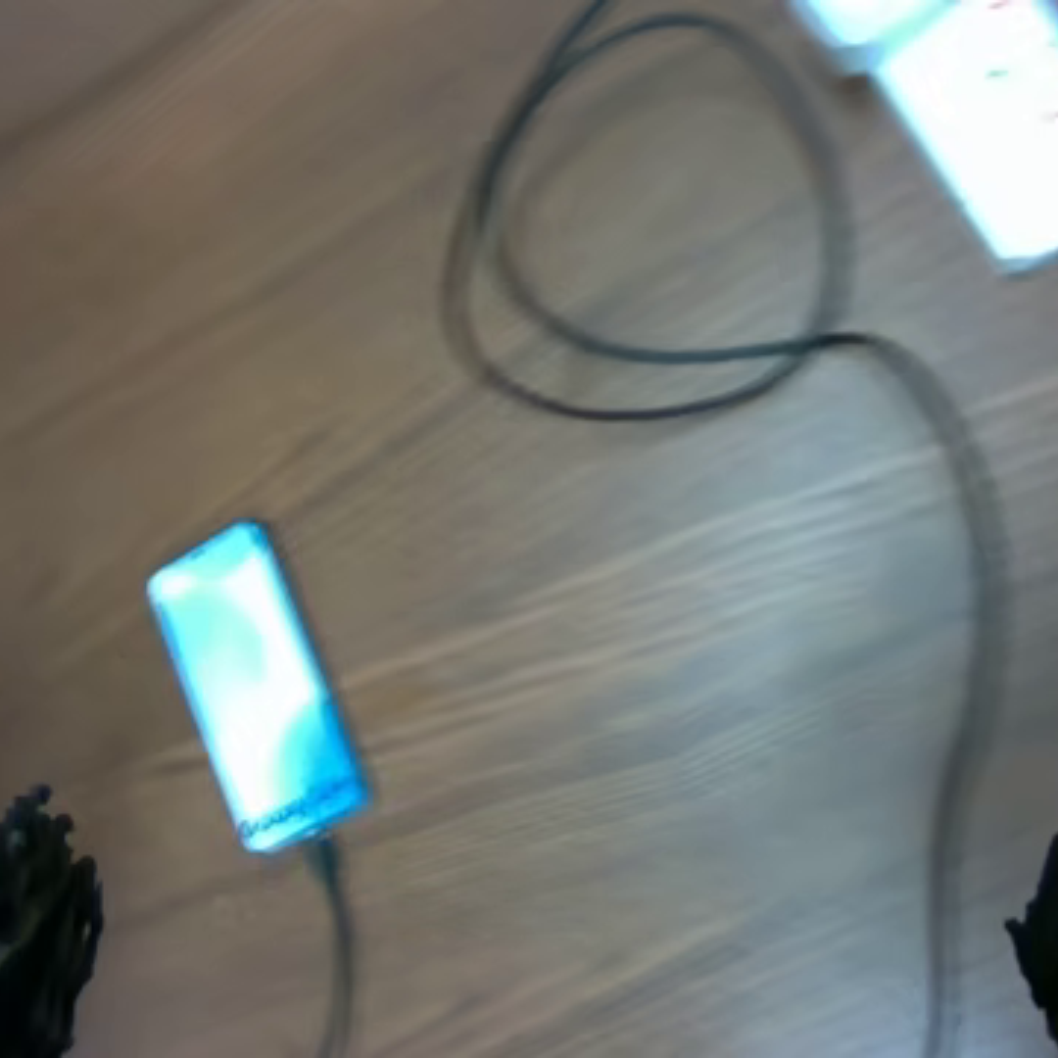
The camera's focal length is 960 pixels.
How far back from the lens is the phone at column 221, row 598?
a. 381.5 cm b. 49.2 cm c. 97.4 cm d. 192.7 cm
b
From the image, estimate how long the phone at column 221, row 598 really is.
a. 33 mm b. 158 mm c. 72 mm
b
